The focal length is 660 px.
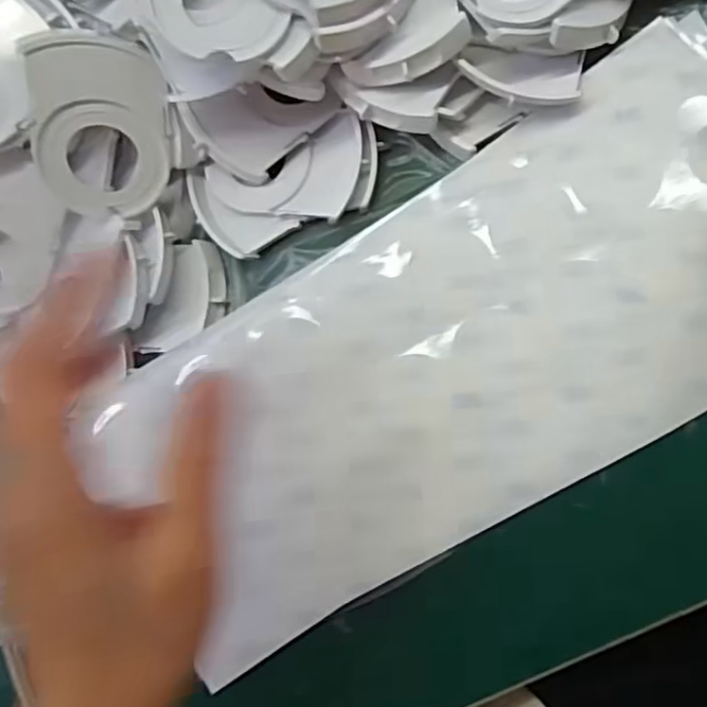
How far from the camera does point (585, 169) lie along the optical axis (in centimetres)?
28.0

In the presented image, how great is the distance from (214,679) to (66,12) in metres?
0.308

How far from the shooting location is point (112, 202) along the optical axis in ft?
1.114

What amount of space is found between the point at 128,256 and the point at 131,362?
54mm

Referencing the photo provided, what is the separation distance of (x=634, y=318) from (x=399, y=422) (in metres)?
0.115

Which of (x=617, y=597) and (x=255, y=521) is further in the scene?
(x=617, y=597)

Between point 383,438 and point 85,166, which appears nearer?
point 383,438

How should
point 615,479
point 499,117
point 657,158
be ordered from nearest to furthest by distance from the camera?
point 657,158
point 499,117
point 615,479

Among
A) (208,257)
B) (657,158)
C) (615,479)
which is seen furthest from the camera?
(615,479)

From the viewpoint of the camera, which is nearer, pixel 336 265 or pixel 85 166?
pixel 336 265

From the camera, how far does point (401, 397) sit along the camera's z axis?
0.988ft

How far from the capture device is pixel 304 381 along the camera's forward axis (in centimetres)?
31.9

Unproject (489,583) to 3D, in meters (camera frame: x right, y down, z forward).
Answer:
(0.085, 0.139, 0.389)

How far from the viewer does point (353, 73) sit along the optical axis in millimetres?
295

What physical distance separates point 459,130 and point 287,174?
8.8 centimetres

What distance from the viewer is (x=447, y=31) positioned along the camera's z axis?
0.272 m

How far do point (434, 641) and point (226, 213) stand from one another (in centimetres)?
26.1

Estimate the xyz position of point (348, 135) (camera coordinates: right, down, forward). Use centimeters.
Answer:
(0.1, -10.5, 32.3)

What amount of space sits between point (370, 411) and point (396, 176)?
0.379 ft

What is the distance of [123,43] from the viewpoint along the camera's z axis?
12.59 inches

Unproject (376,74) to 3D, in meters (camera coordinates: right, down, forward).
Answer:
(0.013, -0.121, 0.288)

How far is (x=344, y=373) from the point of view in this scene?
0.312m

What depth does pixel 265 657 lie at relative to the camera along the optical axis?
321mm
